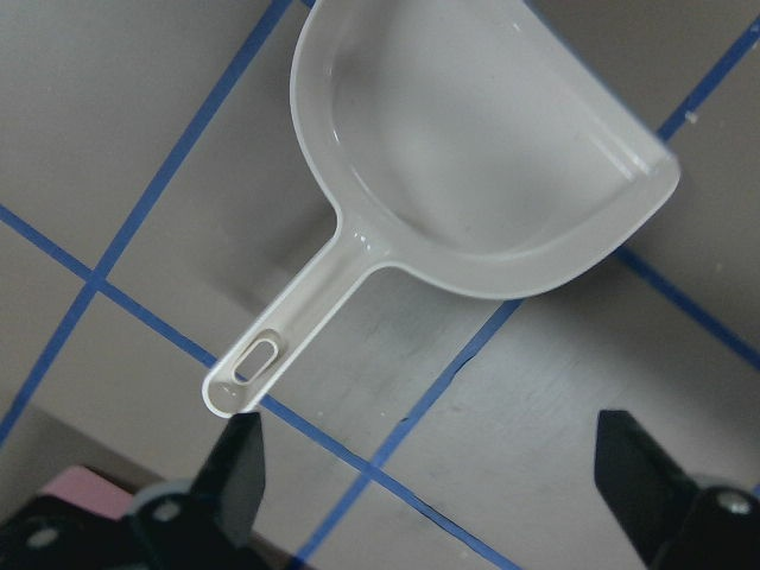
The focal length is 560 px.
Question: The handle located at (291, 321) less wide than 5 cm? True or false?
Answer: true

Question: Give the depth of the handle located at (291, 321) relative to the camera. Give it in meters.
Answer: 0.313 m

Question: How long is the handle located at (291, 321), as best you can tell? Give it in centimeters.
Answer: 12.9 cm

